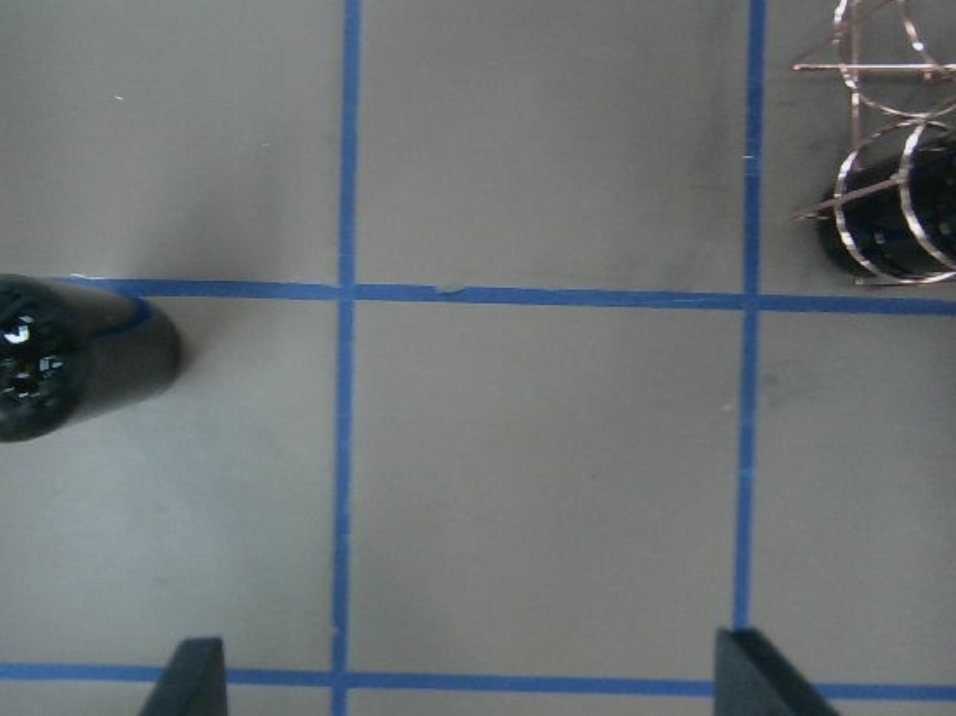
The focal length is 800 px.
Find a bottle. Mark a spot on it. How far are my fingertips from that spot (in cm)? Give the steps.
Where the fingertips would meet: pixel (465, 650), depth: about 16.0 cm
Bottle: pixel (13, 358), depth: about 31.4 cm
Forward = object depth - fingertip depth = 31.4 - 16.0 = 15.4 cm
Right of the fingertips: about -16.7 cm
Down from the fingertips: about -5.6 cm
Distance = sqrt(forward^2 + right^2 + down^2) = sqrt(15.4^2 + (-16.7)^2 + (-5.6)^2) = 23.4 cm
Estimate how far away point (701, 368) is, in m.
0.485
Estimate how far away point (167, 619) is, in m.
0.492
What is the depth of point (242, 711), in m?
0.493
